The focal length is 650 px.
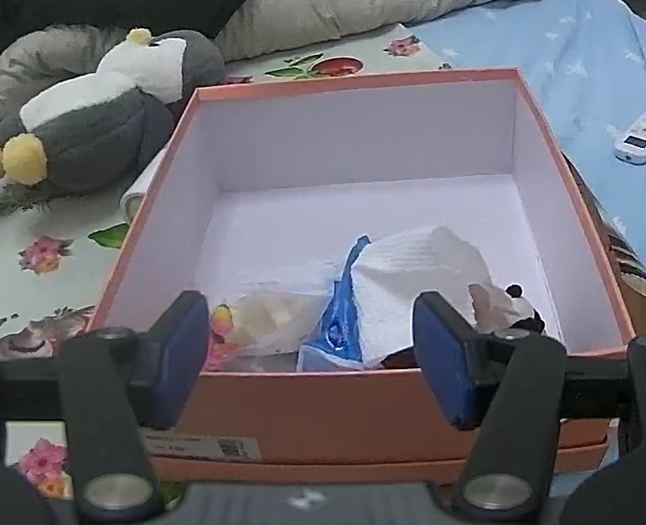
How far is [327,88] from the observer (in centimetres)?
56.7

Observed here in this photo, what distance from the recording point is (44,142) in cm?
56.6

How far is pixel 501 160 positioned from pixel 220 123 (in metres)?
0.271

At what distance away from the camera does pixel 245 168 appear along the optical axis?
2.040ft

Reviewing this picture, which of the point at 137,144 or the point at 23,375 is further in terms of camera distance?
the point at 137,144

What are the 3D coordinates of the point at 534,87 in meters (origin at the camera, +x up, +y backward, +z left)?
(0.208, -0.739, -0.260)

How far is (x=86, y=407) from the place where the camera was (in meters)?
0.083

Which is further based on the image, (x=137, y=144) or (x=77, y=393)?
(x=137, y=144)

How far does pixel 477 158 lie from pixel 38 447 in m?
0.460

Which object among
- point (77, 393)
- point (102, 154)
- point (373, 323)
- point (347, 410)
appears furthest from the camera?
point (102, 154)

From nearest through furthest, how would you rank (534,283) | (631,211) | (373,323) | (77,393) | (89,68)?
(77,393) < (373,323) < (534,283) < (631,211) < (89,68)

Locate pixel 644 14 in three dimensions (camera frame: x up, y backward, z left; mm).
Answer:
(903, -2120, -1246)

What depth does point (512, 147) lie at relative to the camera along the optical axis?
590 mm

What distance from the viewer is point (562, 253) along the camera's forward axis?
1.448 feet

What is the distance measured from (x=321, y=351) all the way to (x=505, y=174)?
0.304 meters

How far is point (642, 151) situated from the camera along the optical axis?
1.975ft

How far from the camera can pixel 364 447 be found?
0.344m

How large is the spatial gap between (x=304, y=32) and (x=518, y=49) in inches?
11.84

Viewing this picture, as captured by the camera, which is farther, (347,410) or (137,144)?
(137,144)

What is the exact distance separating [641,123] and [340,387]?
51.8 cm

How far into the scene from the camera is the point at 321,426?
0.336 metres

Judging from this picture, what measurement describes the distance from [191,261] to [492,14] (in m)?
0.643

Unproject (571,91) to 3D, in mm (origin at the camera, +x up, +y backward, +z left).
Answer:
(198, -721, -303)
